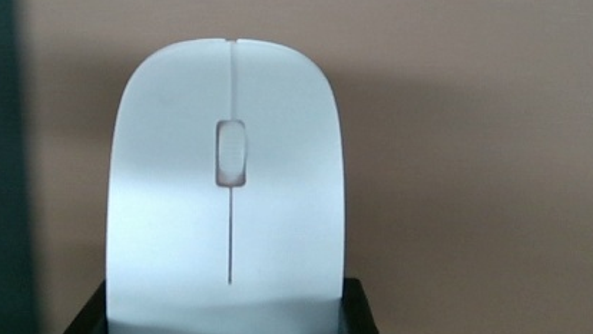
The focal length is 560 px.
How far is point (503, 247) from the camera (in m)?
0.223
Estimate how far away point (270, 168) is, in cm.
13.1
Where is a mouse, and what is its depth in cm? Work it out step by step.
Position in the image: (225, 194)
Opposite edges: (106, 236), (343, 236)
Size in the image = 343 − 106 = 237 px
Actual size ≈ 5.5 cm
Distance from the camera = focal length × actual size / size in the image = 560 × 5.5 / 237 = 13.0 cm
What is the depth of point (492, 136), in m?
0.214
